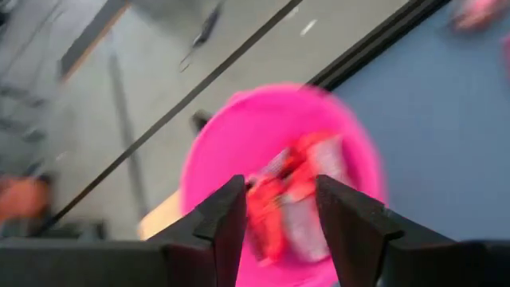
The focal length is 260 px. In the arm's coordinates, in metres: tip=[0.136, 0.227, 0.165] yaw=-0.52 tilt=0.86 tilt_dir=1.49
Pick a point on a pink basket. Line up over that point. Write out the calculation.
Pink basket: at (215, 143)
Spot straight below the gripper: (346, 229)
Offset right in the image ≈ -0.085 m
Offset up in the image ≈ 0.066 m
Image right, in the arm's axes = (cos(yaw), sin(yaw)) = (cos(-0.52), sin(-0.52)) = (0.868, -0.497)
Image up, in the arm's axes = (-sin(yaw), cos(yaw)) = (0.497, 0.868)
Move = offset right * image right + offset up * image up = -0.085 * (0.868, -0.497) + 0.066 * (0.497, 0.868) = (-0.041, 0.100) m
Target = tip + move = (0.136, 0.227) + (-0.041, 0.100) = (0.095, 0.327) m
Distance to move = sqrt((-0.041)^2 + 0.100^2) = 0.108 m
Lined up already (within 0.02 m)? 0.108 >= 0.02, so no
